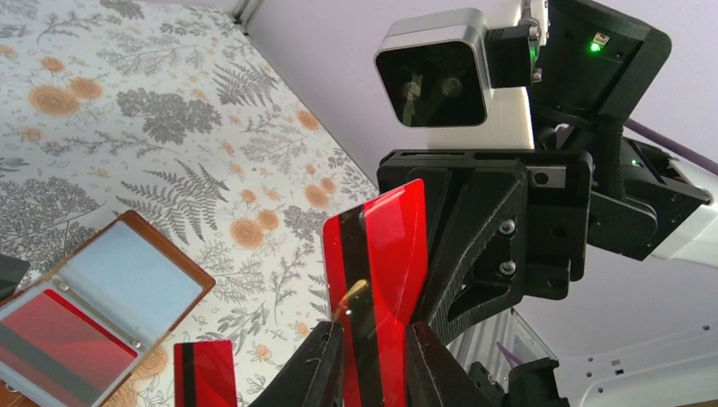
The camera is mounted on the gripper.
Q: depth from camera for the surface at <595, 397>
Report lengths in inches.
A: 15.1 inches
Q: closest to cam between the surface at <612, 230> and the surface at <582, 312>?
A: the surface at <612, 230>
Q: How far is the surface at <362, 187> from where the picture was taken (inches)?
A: 26.7 inches
